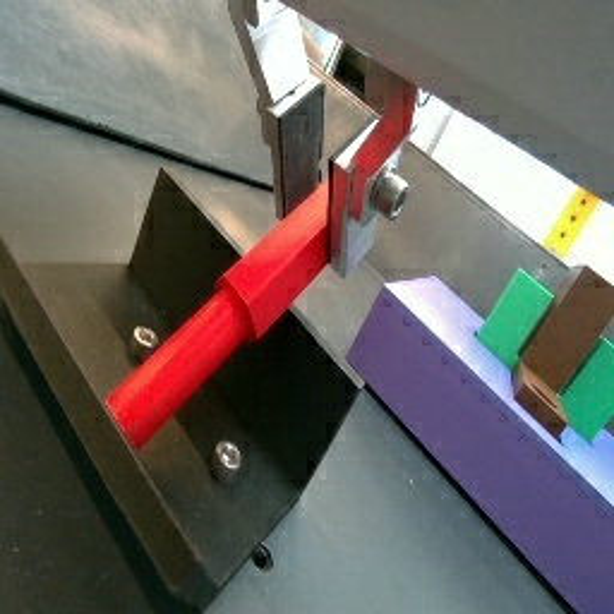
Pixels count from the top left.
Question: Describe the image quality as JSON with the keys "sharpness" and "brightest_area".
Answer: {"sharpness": "somewhat low resolution, with blocky artifacts", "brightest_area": "the white background at the upper right"}

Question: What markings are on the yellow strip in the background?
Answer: Small dark spots

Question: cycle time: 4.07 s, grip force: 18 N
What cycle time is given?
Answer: The cycle time is 4.07 s.

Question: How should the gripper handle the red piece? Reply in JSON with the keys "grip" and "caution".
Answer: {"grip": "hold it firmly by the wider, flat-sided section", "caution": "keep the narrower end from knocking against the black metal walls"}

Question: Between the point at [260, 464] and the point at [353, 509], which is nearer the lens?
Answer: the point at [260, 464]

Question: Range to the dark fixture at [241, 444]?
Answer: 14.6 cm

